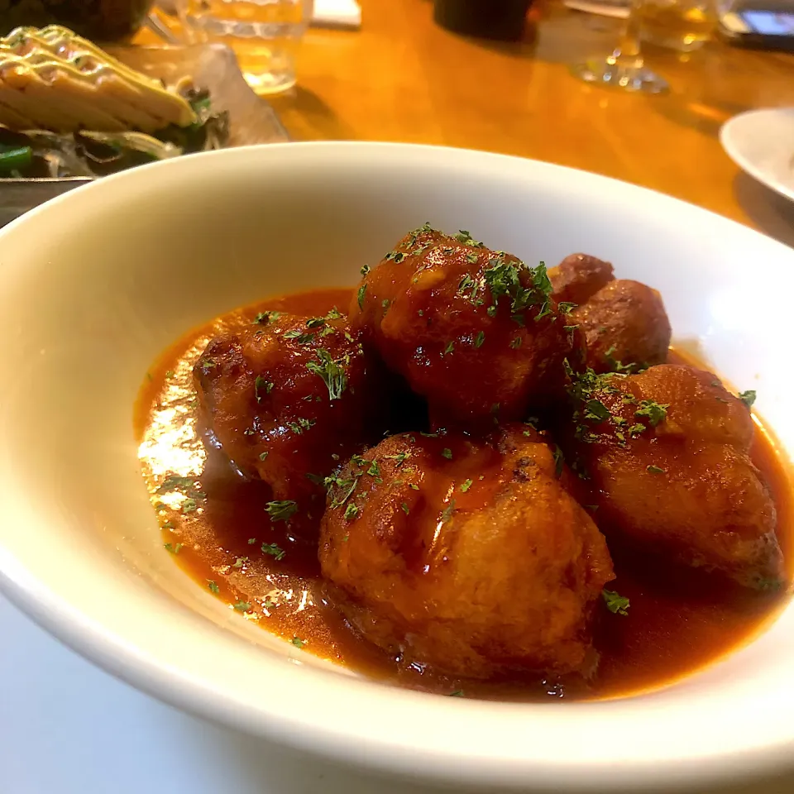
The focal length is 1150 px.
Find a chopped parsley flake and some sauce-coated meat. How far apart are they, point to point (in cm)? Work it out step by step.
Chopped parsley flake: pixel (329, 374), depth ≈ 22.0 cm
Sauce-coated meat: pixel (466, 554), depth ≈ 18.9 cm
Difference across the image ≈ 3.9 cm
Depth difference = 22.0 − 18.9 = 3.1 cm
Straight-line distance = √(difference across the image² + depth difference²) = √(3.9² + 3.1²) = 5.0 cm
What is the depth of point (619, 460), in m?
0.220
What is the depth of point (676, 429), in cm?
22.1
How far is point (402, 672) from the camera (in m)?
0.197
